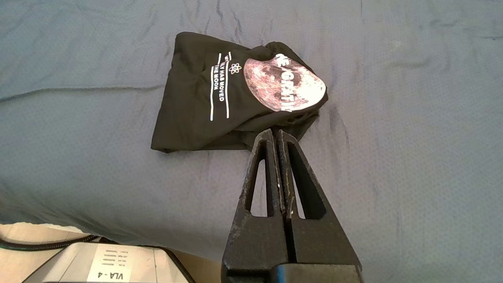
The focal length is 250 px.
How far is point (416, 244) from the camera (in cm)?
37.0
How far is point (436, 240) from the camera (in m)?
0.371
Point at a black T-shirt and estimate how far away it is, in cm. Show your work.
Pixel: (241, 90)
Edges: (164, 90), (318, 107)
Size in pixels = sqrt((318 - 164)**2 + (107 - 90)**2) = 155 px
Actual size ~ 25.3 cm
Distance = focal length * actual size / size in pixels = 250 * 25.3 / 155 = 40.8 cm
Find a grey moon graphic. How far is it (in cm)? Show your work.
Pixel: (264, 73)
Edges: (246, 83), (324, 83)
Size in pixels = 324 - 246 = 78 px
Actual size ~ 12.4 cm
Distance = focal length * actual size / size in pixels = 250 * 12.4 / 78 = 39.7 cm
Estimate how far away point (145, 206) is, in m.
0.391
